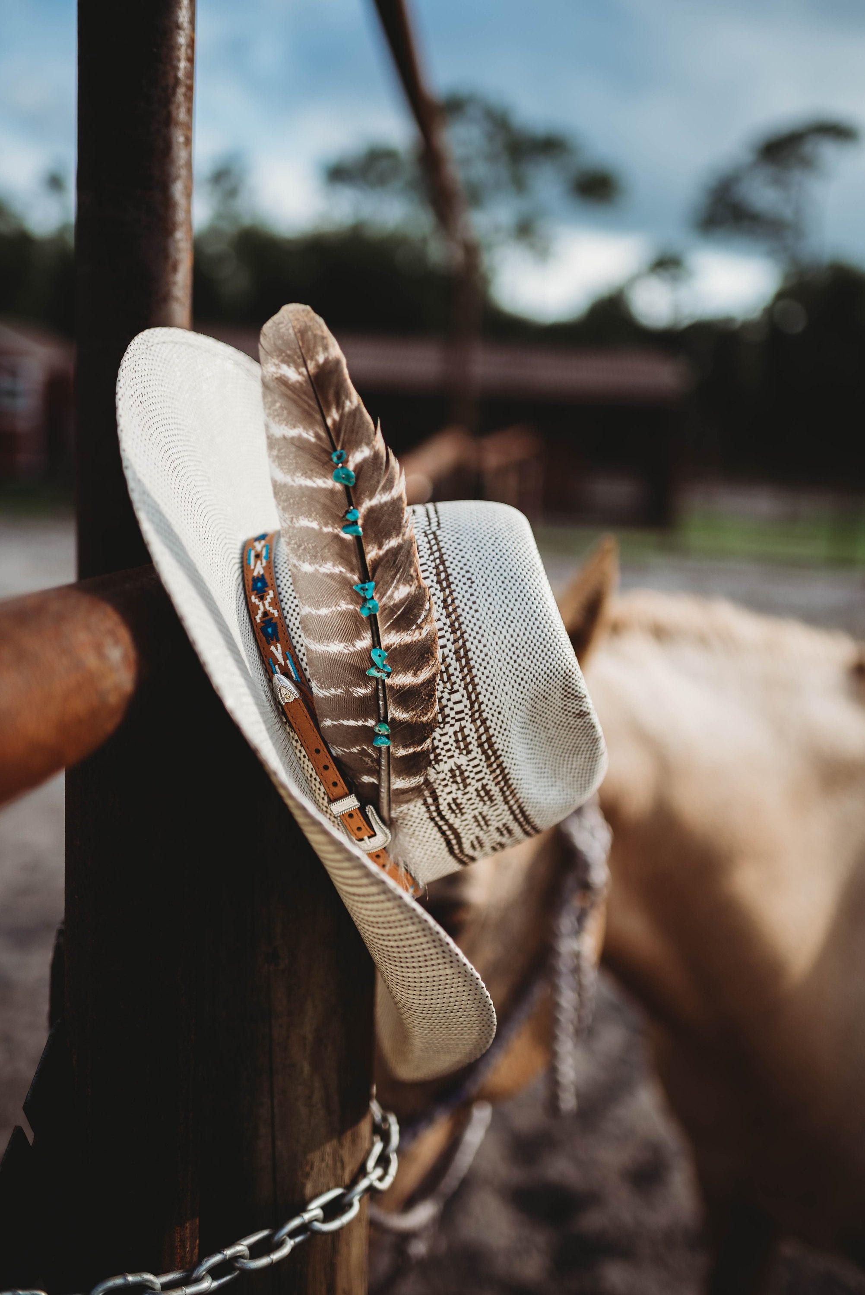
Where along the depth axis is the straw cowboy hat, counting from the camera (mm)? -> 447
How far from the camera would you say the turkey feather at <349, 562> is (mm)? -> 438
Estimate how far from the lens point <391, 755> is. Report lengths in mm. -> 468
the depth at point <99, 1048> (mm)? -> 464
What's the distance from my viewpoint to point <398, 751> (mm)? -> 469
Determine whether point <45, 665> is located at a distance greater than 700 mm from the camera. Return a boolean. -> false
